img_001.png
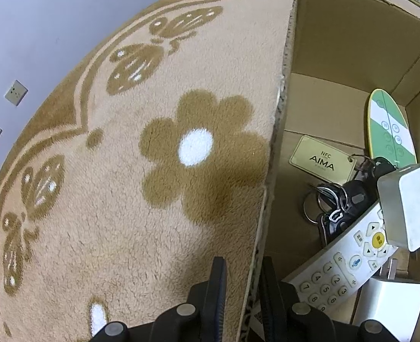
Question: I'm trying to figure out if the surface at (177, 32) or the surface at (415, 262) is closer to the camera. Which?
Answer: The surface at (415, 262).

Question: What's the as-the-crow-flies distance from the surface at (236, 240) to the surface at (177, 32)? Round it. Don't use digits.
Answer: Twenty-seven centimetres.

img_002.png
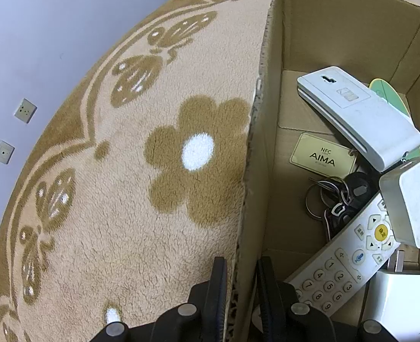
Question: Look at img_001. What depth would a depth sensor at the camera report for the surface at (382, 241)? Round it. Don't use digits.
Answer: Twelve centimetres.

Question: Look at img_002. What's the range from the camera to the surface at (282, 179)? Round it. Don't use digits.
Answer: Eighteen centimetres.

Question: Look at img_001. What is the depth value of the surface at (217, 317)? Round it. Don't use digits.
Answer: Seven centimetres.

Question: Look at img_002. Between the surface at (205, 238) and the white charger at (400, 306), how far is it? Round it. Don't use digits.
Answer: Fifteen centimetres.

